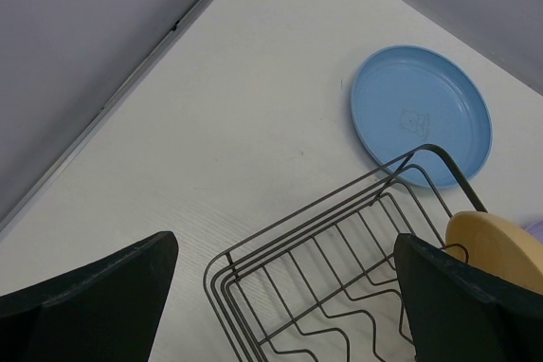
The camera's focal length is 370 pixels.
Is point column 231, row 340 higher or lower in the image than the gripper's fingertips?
Point column 231, row 340 is lower in the image.
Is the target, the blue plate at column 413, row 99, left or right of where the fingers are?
Right!
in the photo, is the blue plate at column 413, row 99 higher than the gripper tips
Yes.
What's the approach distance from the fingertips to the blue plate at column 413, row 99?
Something like 332 mm.
